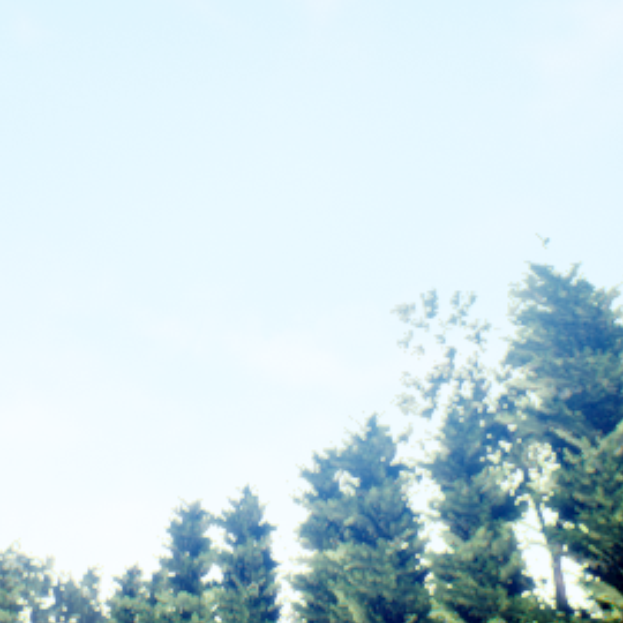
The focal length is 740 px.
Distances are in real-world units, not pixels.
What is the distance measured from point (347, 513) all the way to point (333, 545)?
11.6 ft

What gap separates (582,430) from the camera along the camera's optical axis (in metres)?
21.6

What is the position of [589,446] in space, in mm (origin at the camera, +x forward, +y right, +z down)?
(21772, 7372, 3446)

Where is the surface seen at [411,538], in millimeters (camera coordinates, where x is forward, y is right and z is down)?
(29257, 3456, 8122)

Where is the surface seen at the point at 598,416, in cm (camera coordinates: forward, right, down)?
(2193, 771, 266)

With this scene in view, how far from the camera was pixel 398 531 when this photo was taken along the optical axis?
96.0 feet

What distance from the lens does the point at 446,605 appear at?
25.2m

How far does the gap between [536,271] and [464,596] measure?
1004 centimetres

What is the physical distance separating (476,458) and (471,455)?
0.65 feet

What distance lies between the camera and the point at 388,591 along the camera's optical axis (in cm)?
2745

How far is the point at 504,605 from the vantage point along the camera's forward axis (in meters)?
23.5

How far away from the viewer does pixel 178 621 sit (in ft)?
144

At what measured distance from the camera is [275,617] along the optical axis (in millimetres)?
38008

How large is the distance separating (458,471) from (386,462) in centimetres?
538

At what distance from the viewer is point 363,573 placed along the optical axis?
28.6 m

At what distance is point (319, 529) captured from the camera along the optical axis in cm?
3365
